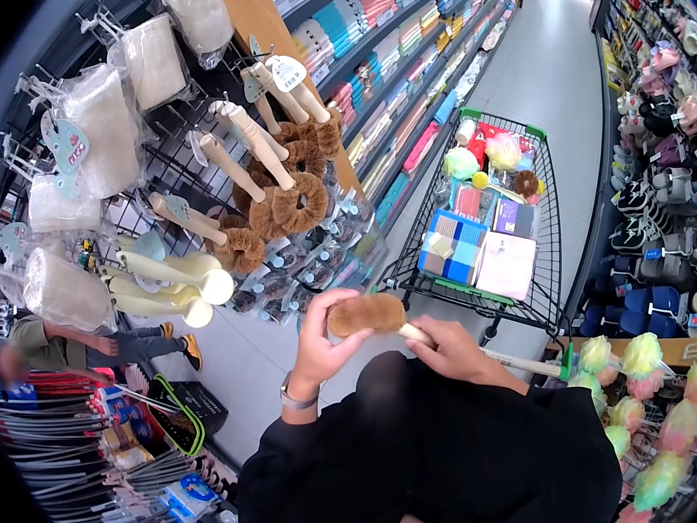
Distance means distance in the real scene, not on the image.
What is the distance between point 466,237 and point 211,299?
70.4 cm

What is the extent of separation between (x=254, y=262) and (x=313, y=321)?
0.20 metres

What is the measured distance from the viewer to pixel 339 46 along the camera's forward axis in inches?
21.85

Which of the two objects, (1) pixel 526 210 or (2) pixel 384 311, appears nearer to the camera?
(2) pixel 384 311

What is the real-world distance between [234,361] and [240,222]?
2.00 m

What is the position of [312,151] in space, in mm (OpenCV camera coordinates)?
(-63, -185, 423)

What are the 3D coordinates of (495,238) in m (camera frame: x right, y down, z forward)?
(0.484, -0.075, 0.792)

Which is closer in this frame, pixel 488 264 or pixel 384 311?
pixel 384 311

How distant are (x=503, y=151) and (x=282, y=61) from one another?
786 mm

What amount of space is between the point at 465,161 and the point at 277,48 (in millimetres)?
702

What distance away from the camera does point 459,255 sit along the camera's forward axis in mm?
765

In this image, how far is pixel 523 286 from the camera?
0.74 meters

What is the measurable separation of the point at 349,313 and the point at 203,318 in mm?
286

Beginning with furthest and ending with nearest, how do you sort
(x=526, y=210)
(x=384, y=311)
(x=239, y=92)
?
(x=526, y=210), (x=239, y=92), (x=384, y=311)

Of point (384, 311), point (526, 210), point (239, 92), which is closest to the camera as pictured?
point (384, 311)

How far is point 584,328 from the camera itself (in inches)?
39.82

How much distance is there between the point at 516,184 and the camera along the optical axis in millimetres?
798

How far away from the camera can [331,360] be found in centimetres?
29.7

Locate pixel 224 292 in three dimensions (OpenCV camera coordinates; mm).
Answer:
(-200, 49, 399)

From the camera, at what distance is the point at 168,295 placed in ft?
1.32

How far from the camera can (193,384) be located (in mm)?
1867

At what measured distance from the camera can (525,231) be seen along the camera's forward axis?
2.446 ft

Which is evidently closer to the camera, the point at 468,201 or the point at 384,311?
the point at 384,311
